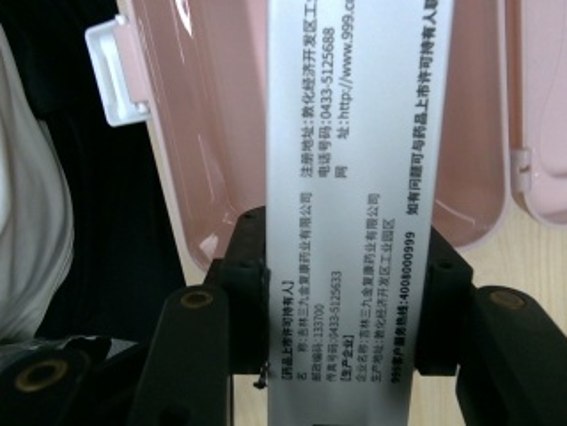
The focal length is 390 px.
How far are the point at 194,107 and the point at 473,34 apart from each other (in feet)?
0.479

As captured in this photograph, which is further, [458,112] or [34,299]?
[34,299]

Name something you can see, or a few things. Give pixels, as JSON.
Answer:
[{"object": "carton", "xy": [353, 134]}]

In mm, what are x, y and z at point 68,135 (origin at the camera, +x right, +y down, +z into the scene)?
(-180, -65, 326)

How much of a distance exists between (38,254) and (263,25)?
0.851 ft

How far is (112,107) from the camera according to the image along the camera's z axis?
0.193 m

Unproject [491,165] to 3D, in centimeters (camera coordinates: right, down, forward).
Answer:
(10.0, -2.2, 18.1)

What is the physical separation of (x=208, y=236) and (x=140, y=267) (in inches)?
8.58

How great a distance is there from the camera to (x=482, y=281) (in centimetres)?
32.4

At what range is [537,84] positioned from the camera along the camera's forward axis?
0.601ft

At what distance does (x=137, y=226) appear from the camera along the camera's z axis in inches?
15.25

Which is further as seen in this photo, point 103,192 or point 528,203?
point 103,192

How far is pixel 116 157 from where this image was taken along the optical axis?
366 millimetres

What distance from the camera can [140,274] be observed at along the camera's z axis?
0.401m

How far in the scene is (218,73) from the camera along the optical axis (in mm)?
286

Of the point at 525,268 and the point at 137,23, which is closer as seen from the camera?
the point at 137,23

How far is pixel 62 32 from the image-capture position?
340 millimetres

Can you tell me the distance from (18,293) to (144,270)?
10.9 cm
